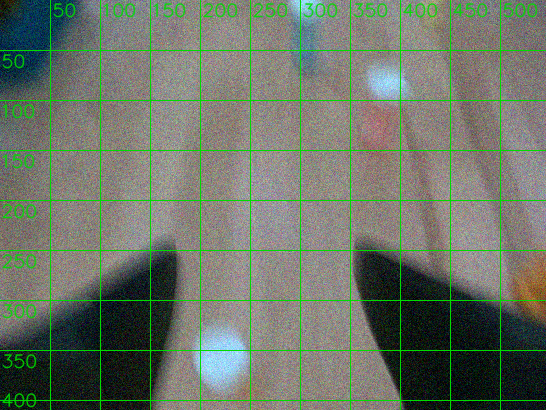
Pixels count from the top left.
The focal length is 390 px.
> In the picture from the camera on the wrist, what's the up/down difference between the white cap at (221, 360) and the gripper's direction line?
8.4 cm down
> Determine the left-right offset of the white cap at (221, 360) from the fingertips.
1.6 cm left
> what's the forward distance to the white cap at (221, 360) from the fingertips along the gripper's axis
5.4 cm
